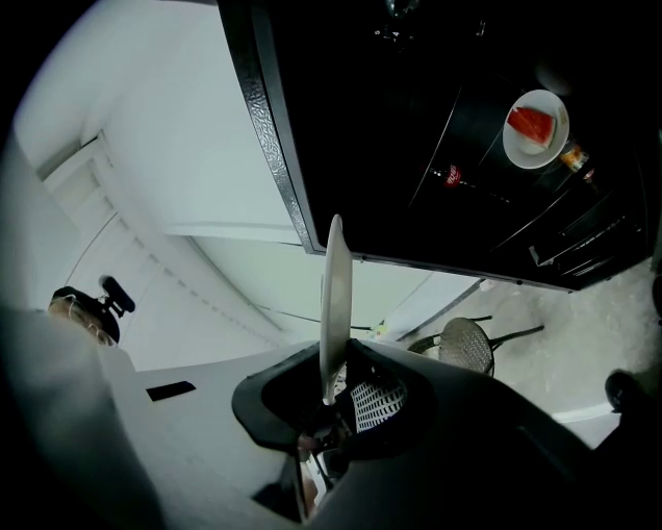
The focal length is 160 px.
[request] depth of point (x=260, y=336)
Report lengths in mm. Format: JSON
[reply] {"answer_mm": 3311}
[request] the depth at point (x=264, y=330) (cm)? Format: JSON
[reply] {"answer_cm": 322.0}
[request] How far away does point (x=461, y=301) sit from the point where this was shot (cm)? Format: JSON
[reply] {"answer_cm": 105.6}
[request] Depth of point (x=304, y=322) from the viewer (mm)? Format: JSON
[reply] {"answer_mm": 2565}
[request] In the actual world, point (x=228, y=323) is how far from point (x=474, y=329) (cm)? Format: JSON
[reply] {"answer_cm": 309.3}
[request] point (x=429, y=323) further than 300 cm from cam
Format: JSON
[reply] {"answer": false}
